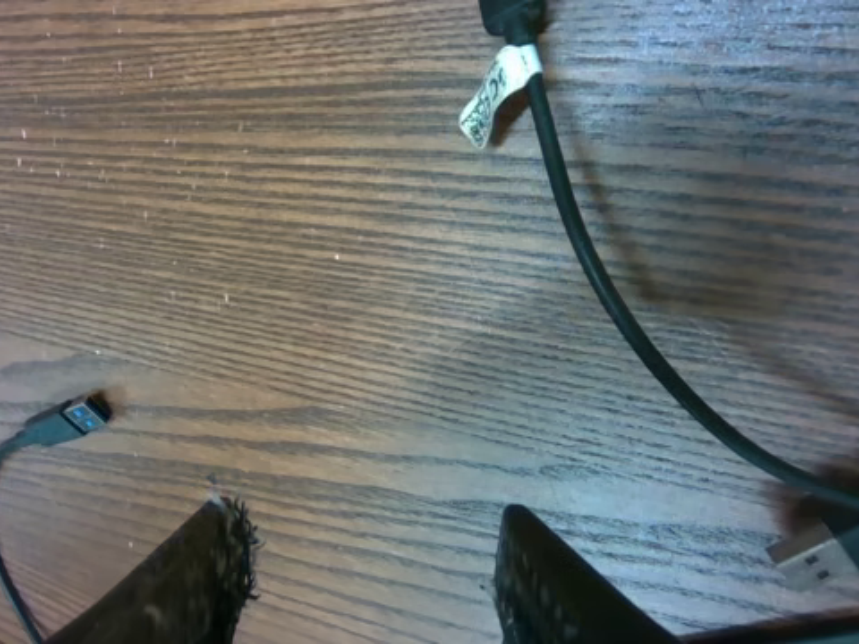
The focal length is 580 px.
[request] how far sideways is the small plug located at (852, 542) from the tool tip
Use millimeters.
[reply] right by 94 millimeters
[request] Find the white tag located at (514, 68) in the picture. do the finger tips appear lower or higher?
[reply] lower
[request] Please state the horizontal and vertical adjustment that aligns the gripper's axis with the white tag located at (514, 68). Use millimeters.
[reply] right by 27 millimeters, up by 69 millimeters
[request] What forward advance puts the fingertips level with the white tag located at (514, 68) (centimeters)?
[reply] 5.4 centimeters
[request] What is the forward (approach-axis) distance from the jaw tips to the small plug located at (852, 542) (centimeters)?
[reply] 1.4 centimeters
